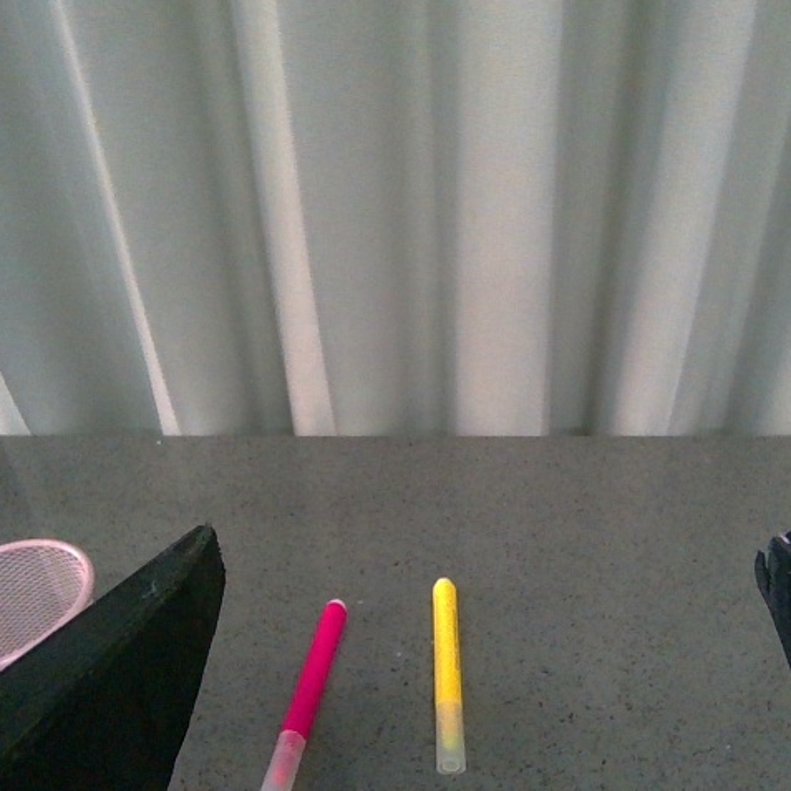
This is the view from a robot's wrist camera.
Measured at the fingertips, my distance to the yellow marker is 360 millimeters.
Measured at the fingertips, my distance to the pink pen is 317 millimeters.
